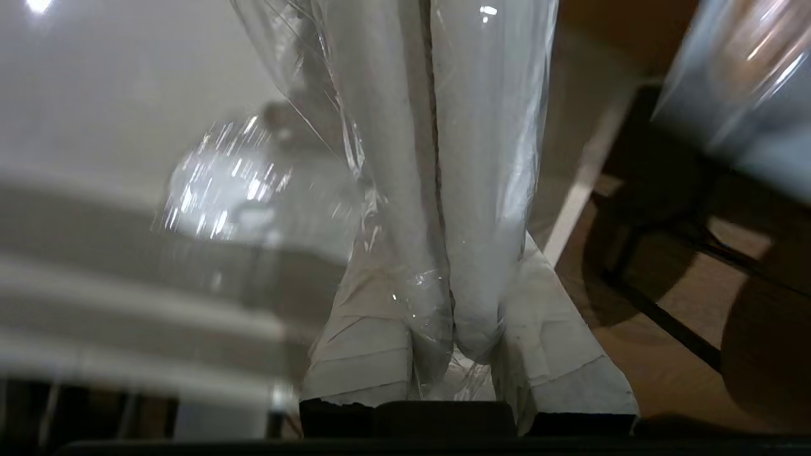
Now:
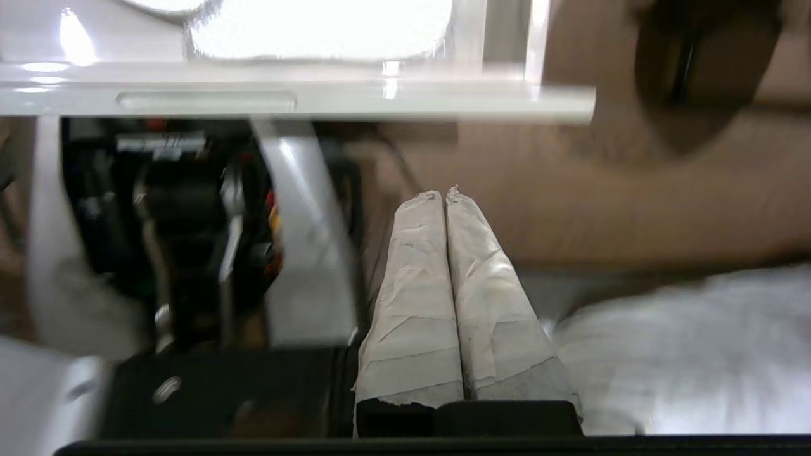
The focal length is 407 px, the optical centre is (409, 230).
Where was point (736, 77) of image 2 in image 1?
[664, 272]
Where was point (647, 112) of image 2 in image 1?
[587, 283]
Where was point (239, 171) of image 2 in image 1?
hidden
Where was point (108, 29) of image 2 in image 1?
[87, 172]
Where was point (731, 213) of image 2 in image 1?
[635, 381]
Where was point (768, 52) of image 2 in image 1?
[692, 259]
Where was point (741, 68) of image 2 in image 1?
[669, 266]
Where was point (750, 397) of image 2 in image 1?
out of view
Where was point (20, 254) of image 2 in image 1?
out of view
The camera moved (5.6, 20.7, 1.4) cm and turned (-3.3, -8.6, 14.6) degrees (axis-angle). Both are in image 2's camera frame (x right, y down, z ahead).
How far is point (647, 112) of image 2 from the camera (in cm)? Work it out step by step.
Match in image 1: (587, 283)
Lens distortion: small
Without the rotation = (587, 283) rotated by (3.3, 8.6, -14.6) degrees = (670, 205)
Parallax in y = 205 - 112 = 93 px
Pixels from centre = 205 - 230 = -25 px
Depth = (focal length * move down - pixels from centre * move ahead) / parallax = (407 * 20.7 - (-25) * 1.4) / 93 = (8424.9 - (-35)) / 93 = 8459.9 / 93 = 91.0 cm
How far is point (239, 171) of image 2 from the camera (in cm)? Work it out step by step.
Match in image 1: hidden, so can't triangulate
Depth by eye ≈ 67.9 cm
